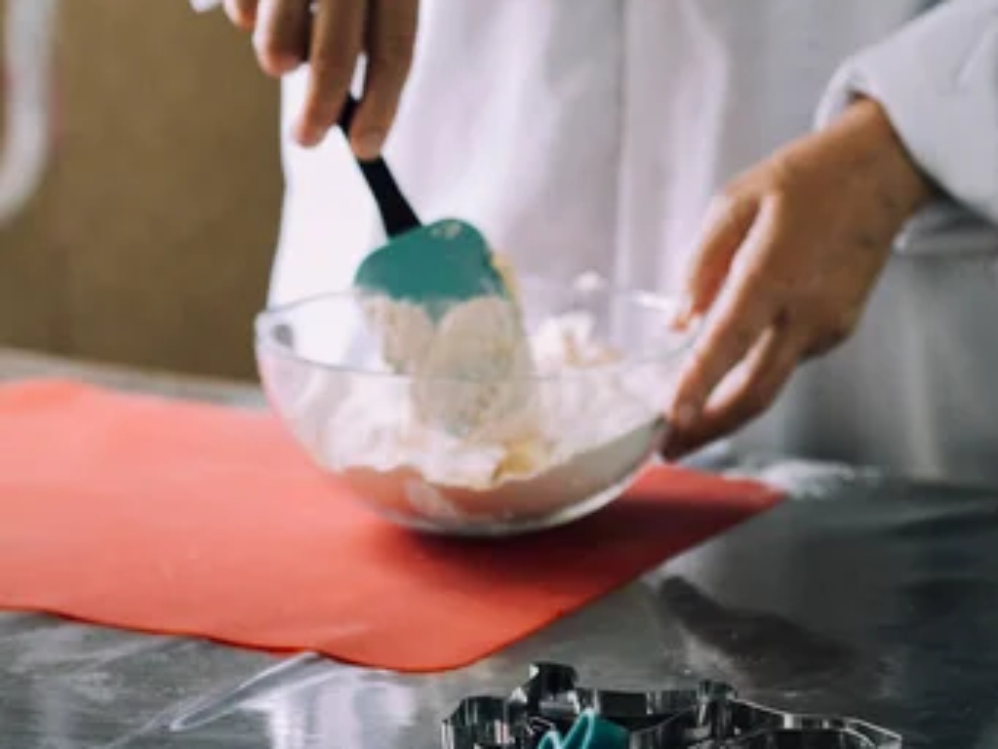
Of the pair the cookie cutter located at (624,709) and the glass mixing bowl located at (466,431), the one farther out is the glass mixing bowl.
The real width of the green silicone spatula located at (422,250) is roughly 0.06 m.
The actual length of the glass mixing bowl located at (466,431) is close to 0.19 m.
